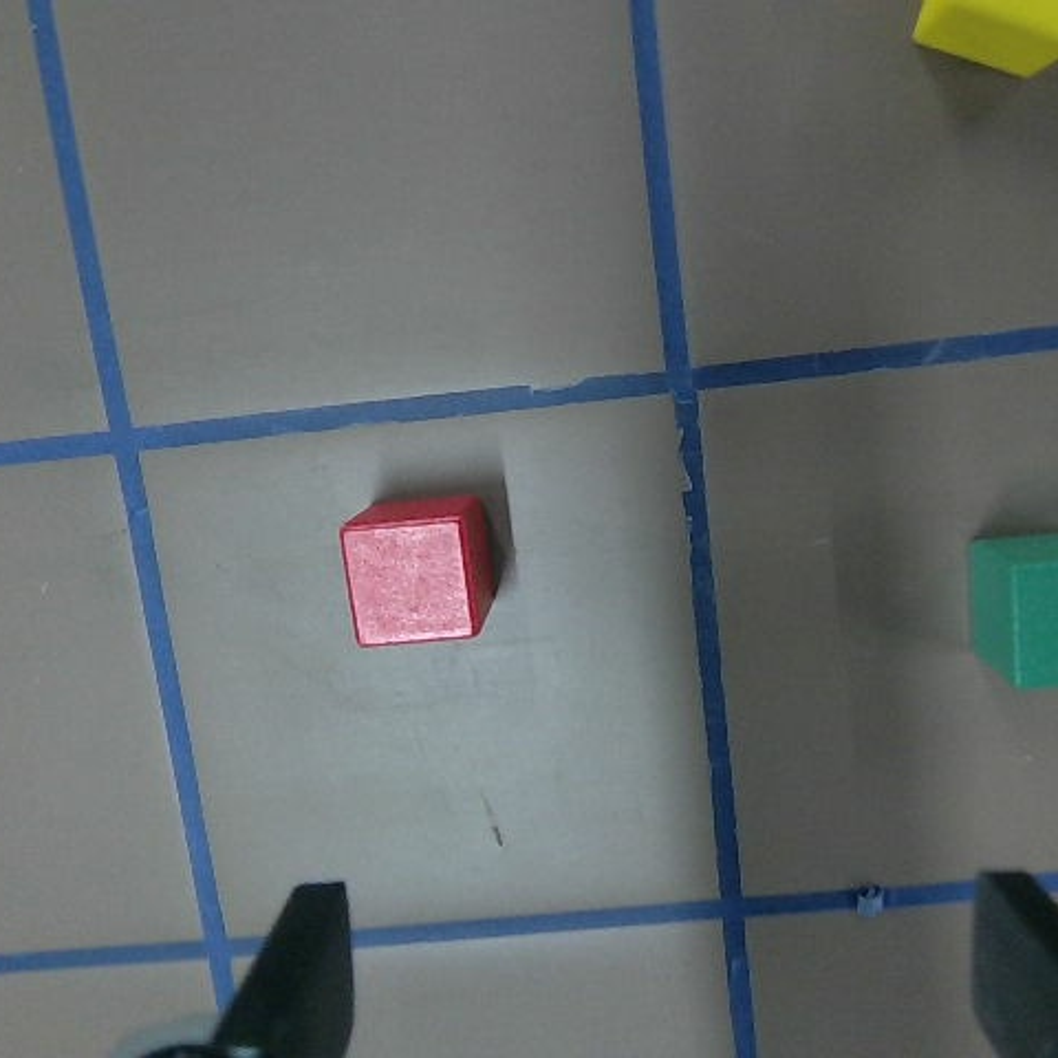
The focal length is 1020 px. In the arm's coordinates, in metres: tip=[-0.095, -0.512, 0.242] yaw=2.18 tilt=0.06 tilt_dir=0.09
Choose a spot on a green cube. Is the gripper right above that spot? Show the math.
Green cube: at (1056, 596)
Spot straight below the gripper: (627, 556)
Gap right in the picture ≈ 0.161 m
Gap up in the picture ≈ -0.009 m
Picture right, in the arm's axes = (cos(yaw), sin(yaw)) = (cos(2.18), sin(2.18)) = (-0.572, 0.820)
Picture up, in the arm's axes = (-sin(yaw), cos(yaw)) = (-0.820, -0.572)
Move = gap right × picture right + gap up × picture up = 0.161 × (-0.572, 0.820) + (-0.009) × (-0.820, -0.572) = (-0.085, 0.137) m
Goal = tip + move = (-0.095, -0.512) + (-0.085, 0.137) = (-0.180, -0.375) m
Length of the move = √((-0.085)² + 0.137²) = 0.161 m
Lined up (within 0.02 m)? 0.161 ≥ 0.02, so no
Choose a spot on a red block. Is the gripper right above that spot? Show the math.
Red block: at (419, 567)
Spot straight below the gripper: (627, 556)
Gap right in the picture ≈ -0.080 m
Gap up in the picture ≈ 0.006 m
Picture right, in the arm's axes = (cos(yaw), sin(yaw)) = (cos(2.18), sin(2.18)) = (-0.572, 0.820)
Picture up, in the arm's axes = (-sin(yaw), cos(yaw)) = (-0.820, -0.572)
Move = gap right × picture right + gap up × picture up = -0.080 × (-0.572, 0.820) + 0.006 × (-0.820, -0.572) = (0.041, -0.069) m
Goal = tip + move = (-0.095, -0.512) + (0.041, -0.069) = (-0.054, -0.581) m
Length of the move = √(0.041² + (-0.069)²) = 0.080 m
Lined up (within 0.02 m)? 0.080 ≥ 0.02, so no
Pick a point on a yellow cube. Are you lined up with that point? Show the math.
Yellow cube: at (1017, 38)
Spot straight below the gripper: (627, 556)
Gap right in the picture ≈ 0.139 m
Gap up in the picture ≈ 0.192 m
Picture right, in the arm's axes = (cos(yaw), sin(yaw)) = (cos(2.18), sin(2.18)) = (-0.572, 0.820)
Picture up, in the arm's axes = (-sin(yaw), cos(yaw)) = (-0.820, -0.572)
Move = gap right × picture right + gap up × picture up = 0.139 × (-0.572, 0.820) + 0.192 × (-0.820, -0.572) = (-0.237, 0.004) m
Goal = tip + move = (-0.095, -0.512) + (-0.237, 0.004) = (-0.332, -0.508) m
Length of the move = √((-0.237)² + 0.004²) = 0.237 m
Lined up (within 0.02 m)? 0.237 ≥ 0.02, so no
